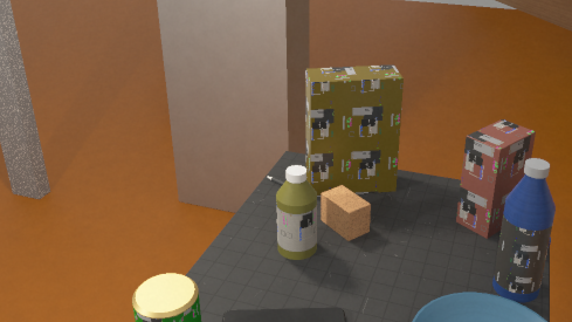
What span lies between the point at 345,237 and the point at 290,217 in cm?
12.1

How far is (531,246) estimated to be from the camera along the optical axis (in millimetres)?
806

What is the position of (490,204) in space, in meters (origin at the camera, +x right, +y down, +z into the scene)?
(0.314, 0.066, 0.949)

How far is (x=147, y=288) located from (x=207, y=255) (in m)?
0.233

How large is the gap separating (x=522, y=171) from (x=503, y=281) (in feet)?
0.668

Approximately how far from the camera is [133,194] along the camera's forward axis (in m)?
2.568

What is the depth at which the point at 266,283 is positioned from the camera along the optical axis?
900 mm

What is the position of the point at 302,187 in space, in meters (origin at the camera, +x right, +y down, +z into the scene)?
(0.024, 0.039, 0.902)

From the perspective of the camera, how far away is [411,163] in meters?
2.748

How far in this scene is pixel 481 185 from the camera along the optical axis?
0.952 m

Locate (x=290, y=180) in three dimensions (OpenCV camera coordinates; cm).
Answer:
(0.7, 2.8, 89.9)

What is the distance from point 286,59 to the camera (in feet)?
6.695

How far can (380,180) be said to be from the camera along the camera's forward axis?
109.3cm

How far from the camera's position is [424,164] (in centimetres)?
273.6

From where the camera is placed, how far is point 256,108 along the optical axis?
2172 mm
